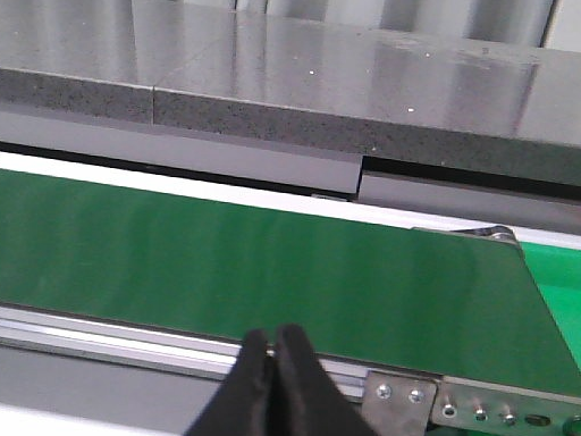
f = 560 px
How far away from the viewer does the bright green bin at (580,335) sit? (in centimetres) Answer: 43.5
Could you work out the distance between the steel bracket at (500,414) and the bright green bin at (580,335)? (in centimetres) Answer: 20.1
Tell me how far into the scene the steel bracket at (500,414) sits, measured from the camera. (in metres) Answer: 0.274
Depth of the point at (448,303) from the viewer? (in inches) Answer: 13.0
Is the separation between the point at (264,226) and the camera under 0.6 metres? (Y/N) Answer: Y.
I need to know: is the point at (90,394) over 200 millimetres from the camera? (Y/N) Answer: Y.
